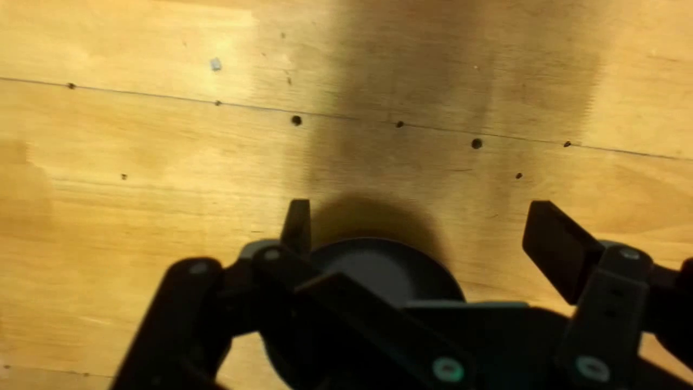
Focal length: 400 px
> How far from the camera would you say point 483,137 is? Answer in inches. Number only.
13.7
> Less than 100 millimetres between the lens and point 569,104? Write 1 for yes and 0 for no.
0
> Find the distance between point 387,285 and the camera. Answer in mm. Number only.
379
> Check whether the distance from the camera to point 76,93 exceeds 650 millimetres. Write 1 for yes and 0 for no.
0
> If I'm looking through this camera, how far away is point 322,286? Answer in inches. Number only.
3.6
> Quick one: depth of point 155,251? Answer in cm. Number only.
38.9
